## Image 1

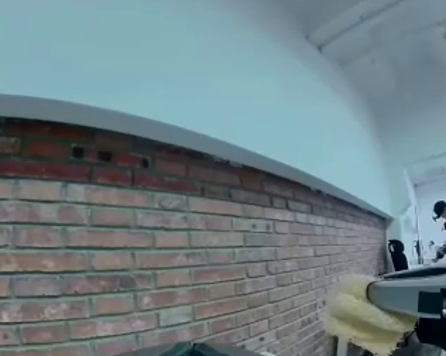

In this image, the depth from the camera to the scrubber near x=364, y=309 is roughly 17.4 centimeters.
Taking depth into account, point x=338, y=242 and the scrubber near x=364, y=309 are 134.7 centimeters apart.
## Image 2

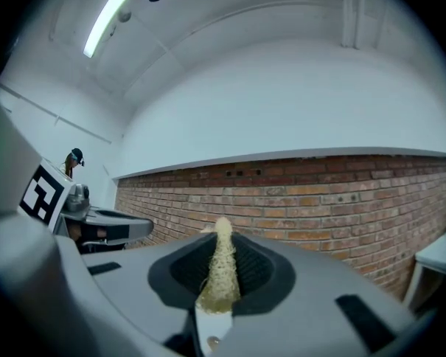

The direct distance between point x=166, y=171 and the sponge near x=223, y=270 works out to 98.8 centimeters.
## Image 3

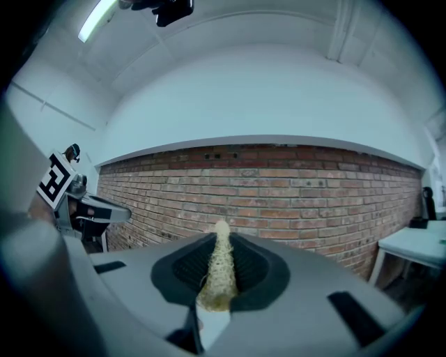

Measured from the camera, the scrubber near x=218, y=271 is 8.1 centimeters away.
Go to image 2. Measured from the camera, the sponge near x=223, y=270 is 8.5 centimeters away.
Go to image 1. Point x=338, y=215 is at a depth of 142.8 centimeters.
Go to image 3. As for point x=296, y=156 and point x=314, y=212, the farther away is point x=296, y=156.
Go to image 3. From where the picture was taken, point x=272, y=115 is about 50.8 centimeters away.
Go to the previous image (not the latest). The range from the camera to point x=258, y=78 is 64.9 centimeters.
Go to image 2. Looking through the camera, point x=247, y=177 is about 66.2 centimeters away.
